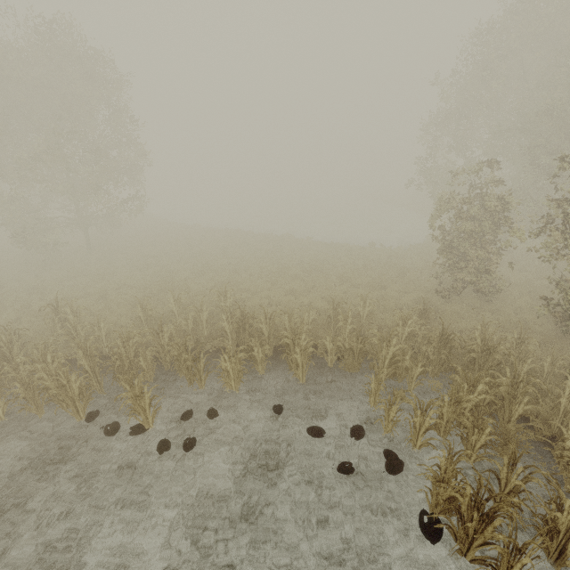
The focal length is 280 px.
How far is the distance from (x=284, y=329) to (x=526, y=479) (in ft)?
24.5

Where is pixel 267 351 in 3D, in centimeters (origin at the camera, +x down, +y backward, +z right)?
(206, -884, -54)

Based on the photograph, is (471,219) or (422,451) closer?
(422,451)

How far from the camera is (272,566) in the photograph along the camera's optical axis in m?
4.90

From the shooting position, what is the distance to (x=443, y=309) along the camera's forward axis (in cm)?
1245

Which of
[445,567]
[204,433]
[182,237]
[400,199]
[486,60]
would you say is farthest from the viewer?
[400,199]

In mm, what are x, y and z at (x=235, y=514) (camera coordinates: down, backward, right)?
(4539, -5641, -978)

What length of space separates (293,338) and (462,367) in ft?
16.7

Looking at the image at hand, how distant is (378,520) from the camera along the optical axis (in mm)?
5480

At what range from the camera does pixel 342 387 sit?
8641 mm

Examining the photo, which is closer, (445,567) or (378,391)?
(445,567)

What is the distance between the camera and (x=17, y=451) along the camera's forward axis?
6.94 metres

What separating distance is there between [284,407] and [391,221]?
33.6 meters

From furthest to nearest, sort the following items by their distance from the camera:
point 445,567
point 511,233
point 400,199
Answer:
point 400,199 → point 511,233 → point 445,567

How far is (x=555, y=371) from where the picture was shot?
8.52 m

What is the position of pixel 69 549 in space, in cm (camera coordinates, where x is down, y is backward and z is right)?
(479, -517, -392)

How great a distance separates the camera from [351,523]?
215 inches

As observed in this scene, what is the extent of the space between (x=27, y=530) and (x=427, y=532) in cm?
750

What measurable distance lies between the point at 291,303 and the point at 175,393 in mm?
6032

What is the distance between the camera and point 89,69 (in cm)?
1775

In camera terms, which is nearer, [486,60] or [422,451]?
[422,451]
